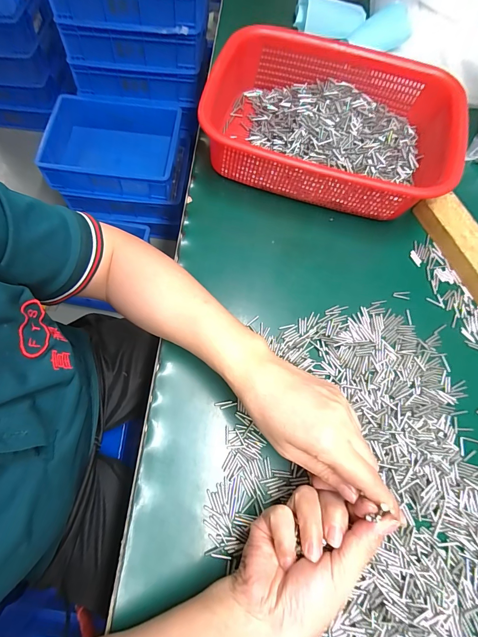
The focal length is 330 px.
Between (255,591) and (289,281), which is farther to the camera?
(289,281)

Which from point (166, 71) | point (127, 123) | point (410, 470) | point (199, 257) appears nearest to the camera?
point (410, 470)

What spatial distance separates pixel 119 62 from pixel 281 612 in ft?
4.130

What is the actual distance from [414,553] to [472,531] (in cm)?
5.7

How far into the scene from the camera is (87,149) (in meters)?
1.103

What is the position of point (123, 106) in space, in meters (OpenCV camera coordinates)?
(-0.395, -0.697, 1.047)

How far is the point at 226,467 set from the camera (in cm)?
31.2

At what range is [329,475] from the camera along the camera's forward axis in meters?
0.251

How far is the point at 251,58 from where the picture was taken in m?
0.435

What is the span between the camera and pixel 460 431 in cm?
36.2

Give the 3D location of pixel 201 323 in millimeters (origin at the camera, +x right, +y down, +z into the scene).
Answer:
(-37, 5, 288)

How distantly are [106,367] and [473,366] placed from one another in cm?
44.8

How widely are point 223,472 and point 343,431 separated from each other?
12.9 cm

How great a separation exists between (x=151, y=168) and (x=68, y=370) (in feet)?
3.473

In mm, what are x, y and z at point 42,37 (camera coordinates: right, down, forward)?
(-701, -984, 1071)

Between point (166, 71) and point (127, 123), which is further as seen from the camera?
point (127, 123)

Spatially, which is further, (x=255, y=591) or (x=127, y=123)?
(x=127, y=123)

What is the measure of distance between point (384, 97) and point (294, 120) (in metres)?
0.127

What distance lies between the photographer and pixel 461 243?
1.377 ft

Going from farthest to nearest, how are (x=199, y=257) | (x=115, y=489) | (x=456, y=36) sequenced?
(x=456, y=36), (x=115, y=489), (x=199, y=257)

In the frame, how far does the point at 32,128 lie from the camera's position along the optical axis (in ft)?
4.153

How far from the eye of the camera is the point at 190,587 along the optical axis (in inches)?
10.63

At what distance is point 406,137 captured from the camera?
1.567 ft
